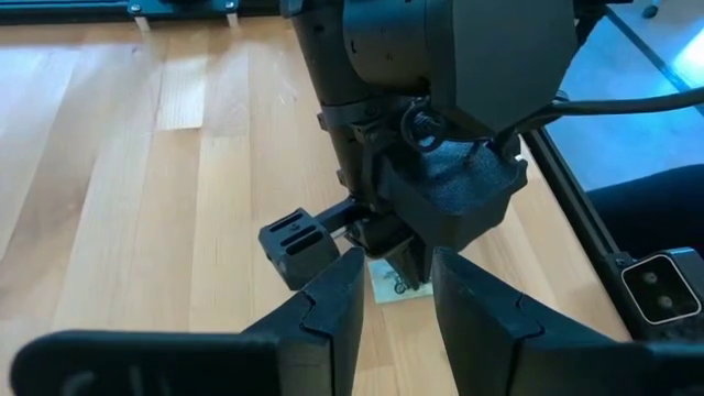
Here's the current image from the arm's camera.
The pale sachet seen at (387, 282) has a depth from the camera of 28.0 cm.
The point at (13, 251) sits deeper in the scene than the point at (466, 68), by 15.6 cm.
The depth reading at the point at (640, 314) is 26.7 cm.
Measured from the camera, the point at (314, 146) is 34.7 cm away.
